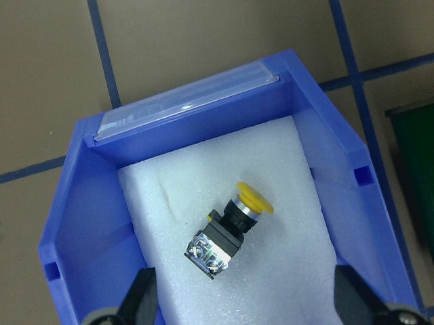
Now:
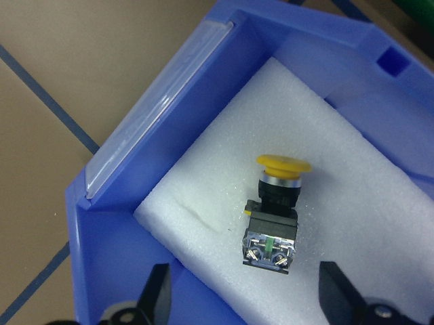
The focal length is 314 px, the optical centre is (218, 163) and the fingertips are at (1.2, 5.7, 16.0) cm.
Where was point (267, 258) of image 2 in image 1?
[204, 260]
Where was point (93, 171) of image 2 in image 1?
[109, 120]
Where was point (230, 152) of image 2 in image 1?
[220, 166]
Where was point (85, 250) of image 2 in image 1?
[73, 177]
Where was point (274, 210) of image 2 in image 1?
[229, 227]
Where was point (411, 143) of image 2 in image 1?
[350, 235]
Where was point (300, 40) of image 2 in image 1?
[316, 119]
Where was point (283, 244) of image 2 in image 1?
[221, 256]
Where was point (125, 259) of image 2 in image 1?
[96, 201]
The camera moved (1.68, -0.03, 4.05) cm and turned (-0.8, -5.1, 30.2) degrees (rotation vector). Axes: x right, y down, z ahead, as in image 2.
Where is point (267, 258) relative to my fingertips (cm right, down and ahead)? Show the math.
Same point in image 1: (204, 260)
Lens distortion: small
With the camera's turn undone = (204, 260) rotated by (0.8, 5.1, -30.2) degrees = (280, 243)
Parallax in y = 243 - 258 = -15 px
Pixels from centre = 243 - 163 = 80 px
Depth = (focal length * move down - pixels from centre * move ahead) / parallax = (314 * (-0.03) - 80 * 4.05) / (-15) = (-9.42 - 324) / (-15) = -333.42 / (-15) = 22.2 cm
Right of the camera = (x - centre x) * depth / focal length = (267 - 218) * 22.2 / 314 = 3.5 cm
Down from the camera = (y - centre y) * depth / focal length = (258 - 163) * 22.2 / 314 = 6.7 cm
From the fingertips = (right, down, depth) - fingertips = (3.5, 6.7, 22.2) - (1.2, 5.7, 16.0) = (2.3, 1.0, 6.2) cm
Between the fingers? no
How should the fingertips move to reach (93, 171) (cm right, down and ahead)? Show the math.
Same point in image 1: (109, 120)
Lens distortion: small
With the camera's turn undone = (109, 120) rotated by (0.8, 5.1, -30.2) degrees = (131, 169)
Parallax in x = 131 - 93 = 38 px
Pixels from centre = 131 - 218 = -87 px
Depth = (focal length * move right - pixels from centre * move ahead) / parallax = (314 * 1.68 - (-87) * 4.05) / 38 = (527.52 - (-352.35)) / 38 = 879.87 / 38 = 23.2 cm
Right of the camera = (x - centre x) * depth / focal length = (93 - 218) * 23.2 / 314 = -9.2 cm
Down from the camera = (y - centre y) * depth / focal length = (171 - 163) * 23.2 / 314 = 0.6 cm
From the fingertips = (right, down, depth) - fingertips = (-9.2, 0.6, 23.2) - (1.2, 5.7, 16.0) = (-10.4, -5.1, 7.2) cm
Between the fingers? no
